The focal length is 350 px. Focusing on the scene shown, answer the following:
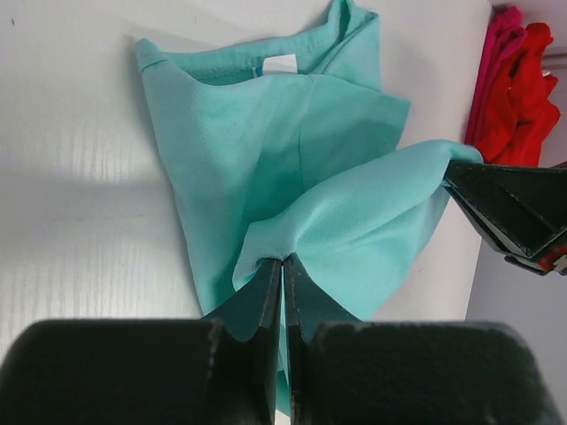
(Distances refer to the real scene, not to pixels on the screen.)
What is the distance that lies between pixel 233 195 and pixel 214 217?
0.015 m

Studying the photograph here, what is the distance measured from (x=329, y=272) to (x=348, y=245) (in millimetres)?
19

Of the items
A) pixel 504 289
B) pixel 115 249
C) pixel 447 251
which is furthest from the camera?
pixel 504 289

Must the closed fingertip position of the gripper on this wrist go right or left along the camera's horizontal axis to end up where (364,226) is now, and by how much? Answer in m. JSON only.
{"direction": "right", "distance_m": 0.051}

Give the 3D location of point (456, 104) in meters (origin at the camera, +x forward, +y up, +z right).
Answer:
(0.426, 0.145, 0.227)

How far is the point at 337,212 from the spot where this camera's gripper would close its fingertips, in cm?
4.9

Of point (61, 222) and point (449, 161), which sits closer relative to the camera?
point (61, 222)

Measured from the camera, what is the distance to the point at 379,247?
221 millimetres

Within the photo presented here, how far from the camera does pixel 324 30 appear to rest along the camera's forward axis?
0.746 feet

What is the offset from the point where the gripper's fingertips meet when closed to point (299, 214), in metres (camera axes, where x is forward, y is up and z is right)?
(0.008, 0.020, 0.012)

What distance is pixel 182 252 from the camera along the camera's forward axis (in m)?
0.188

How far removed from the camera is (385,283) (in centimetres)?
23.8

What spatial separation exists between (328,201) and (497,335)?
0.468ft

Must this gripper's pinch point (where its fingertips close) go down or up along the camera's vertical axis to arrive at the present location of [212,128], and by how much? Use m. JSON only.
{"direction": "up", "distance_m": 0.060}

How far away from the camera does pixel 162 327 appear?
1.32 inches

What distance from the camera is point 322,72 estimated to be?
0.229m

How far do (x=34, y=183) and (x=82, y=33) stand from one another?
6.2 cm

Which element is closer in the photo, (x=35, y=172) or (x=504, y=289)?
(x=35, y=172)

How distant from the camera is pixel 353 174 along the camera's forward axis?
0.633ft

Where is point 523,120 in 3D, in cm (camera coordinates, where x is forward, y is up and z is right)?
(44.0, 12.9, 32.3)

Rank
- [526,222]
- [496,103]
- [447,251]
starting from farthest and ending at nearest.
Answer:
1. [447,251]
2. [496,103]
3. [526,222]

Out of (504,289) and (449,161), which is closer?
(449,161)

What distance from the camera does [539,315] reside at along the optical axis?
62.8 centimetres

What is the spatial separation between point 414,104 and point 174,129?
273mm

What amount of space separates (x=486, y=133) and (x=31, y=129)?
491 millimetres

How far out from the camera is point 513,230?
0.775 ft

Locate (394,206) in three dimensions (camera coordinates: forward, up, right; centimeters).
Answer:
(20.2, 0.8, 7.0)
